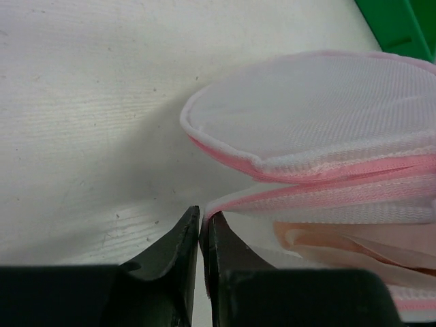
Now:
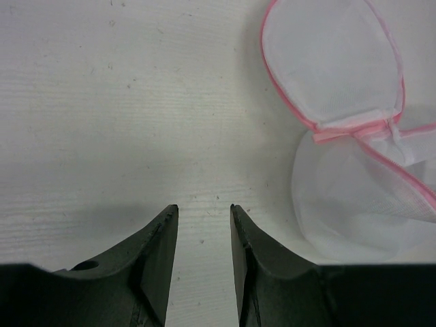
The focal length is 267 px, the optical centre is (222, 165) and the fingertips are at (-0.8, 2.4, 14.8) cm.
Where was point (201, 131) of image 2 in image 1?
[83, 146]
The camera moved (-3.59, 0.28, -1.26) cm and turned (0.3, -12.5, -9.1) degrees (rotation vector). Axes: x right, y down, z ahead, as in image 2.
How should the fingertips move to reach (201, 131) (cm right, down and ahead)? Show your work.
Same point in image 1: (83, 146)
Lens distortion: small
Corrected for the turn = (83, 146) rotated by (-0.3, 12.5, 9.1) degrees = (154, 133)
Disparity in x = 154 - 201 = -47 px
Pixels from centre = 154 - 222 = -68 px
Depth = (focal length * move right - pixels from centre * move ahead) / disparity = (267 * (-3.59) - (-68) * (-1.26)) / (-47) = (-958.53 - 85.68) / (-47) = -1044.21 / (-47) = 22.2 cm
Right of the camera = (x - centre x) * depth / focal length = (201 - 222) * 22.2 / 267 = -1.7 cm
Down from the camera = (y - centre y) * depth / focal length = (131 - 165) * 22.2 / 267 = -2.8 cm
From the fingertips = (right, down, depth) - fingertips = (-1.7, -2.8, 22.2) - (-0.8, 2.4, 14.8) = (-0.9, -5.2, 7.4) cm
If I closed now, would that point be between the fingertips? no
